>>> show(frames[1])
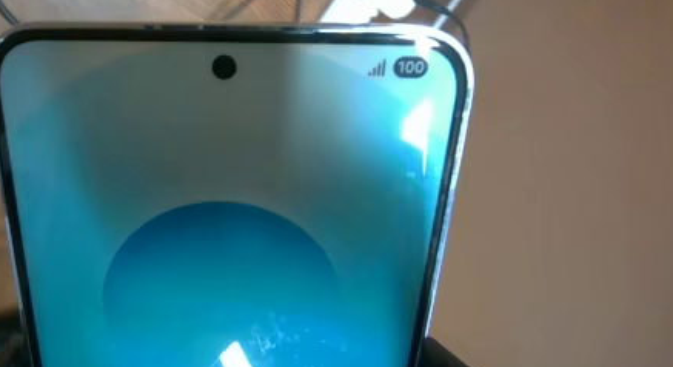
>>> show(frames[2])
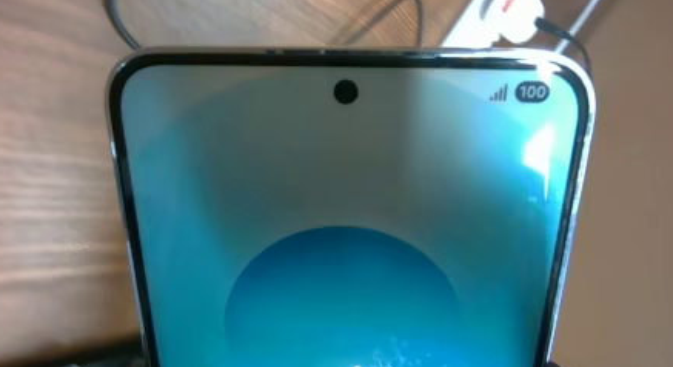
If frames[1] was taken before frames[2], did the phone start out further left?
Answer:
Yes.
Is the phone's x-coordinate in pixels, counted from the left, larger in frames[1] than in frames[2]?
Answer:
No.
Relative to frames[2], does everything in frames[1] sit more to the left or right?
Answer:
Left.
